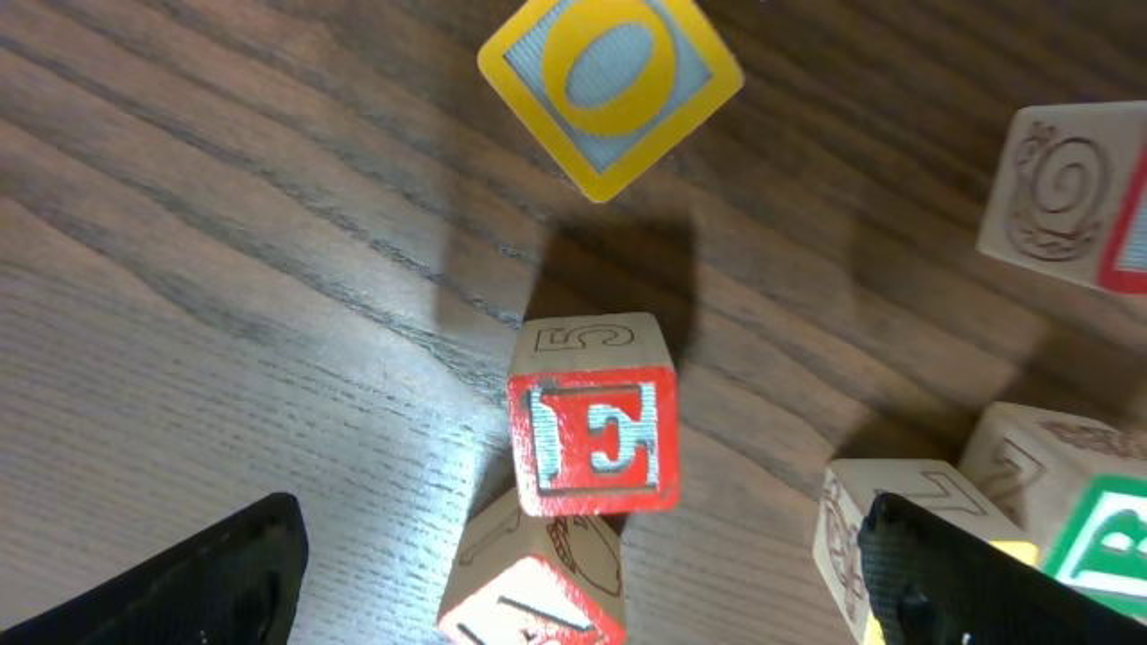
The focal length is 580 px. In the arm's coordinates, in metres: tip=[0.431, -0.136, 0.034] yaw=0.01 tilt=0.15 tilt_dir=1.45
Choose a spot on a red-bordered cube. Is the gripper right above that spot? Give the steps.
Red-bordered cube: at (592, 387)
Where the gripper would land: (571, 484)
Error right in the image ~ 0.004 m
Error up in the image ~ 0.020 m
Image right, in the arm's axes = (cos(yaw), sin(yaw)) = (cos(0.01), sin(0.01)) = (1.000, 0.010)
Image up, in the arm's axes = (-sin(yaw), cos(yaw)) = (-0.010, 1.000)
Move = error right * image right + error up * image up = 0.004 * (1.000, 0.010) + 0.020 * (-0.010, 1.000) = (0.004, 0.020) m
New position = tip + move = (0.431, -0.136) + (0.004, 0.020) = (0.435, -0.116) m
Length of the move = sqrt(0.004**2 + 0.020**2) = 0.02040 m
Lined up (within 0.02 m)? 0.02040 >= 0.02, so no
